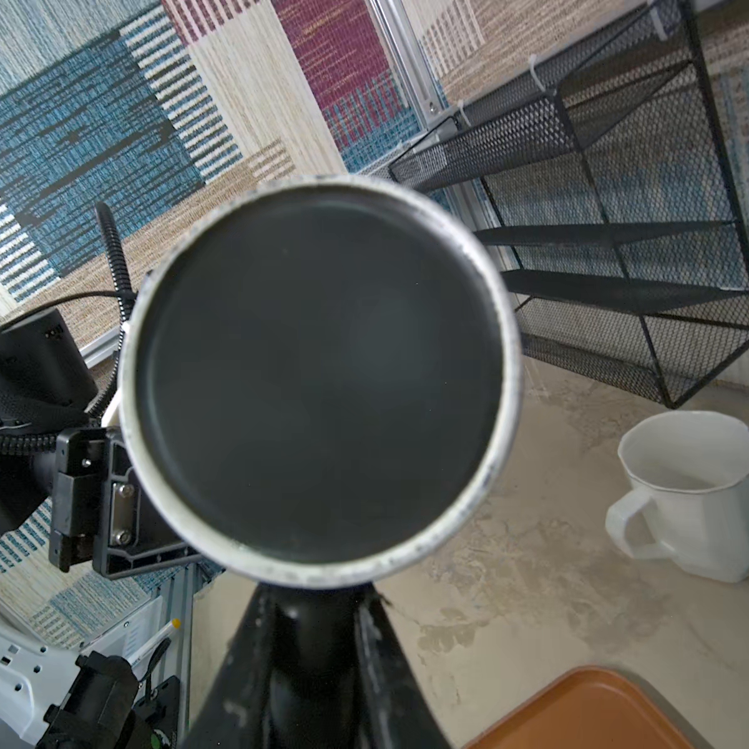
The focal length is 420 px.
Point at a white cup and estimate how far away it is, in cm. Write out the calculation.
Position in the image: (693, 456)
Edges: (682, 568), (709, 412)
Size in pixels = sqrt((709 - 682)^2 + (568 - 412)^2) = 158 px
Real size ≈ 12.1 cm
Distance = focal length * real size / size in pixels = 420 * 12.1 / 158 = 32.2 cm
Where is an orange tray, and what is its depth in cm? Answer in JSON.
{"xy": [593, 711], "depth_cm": 31.5}
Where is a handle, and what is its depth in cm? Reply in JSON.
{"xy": [635, 500], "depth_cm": 32.0}
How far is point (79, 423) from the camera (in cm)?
26.6
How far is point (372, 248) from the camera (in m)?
0.083
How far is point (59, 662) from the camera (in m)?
0.426
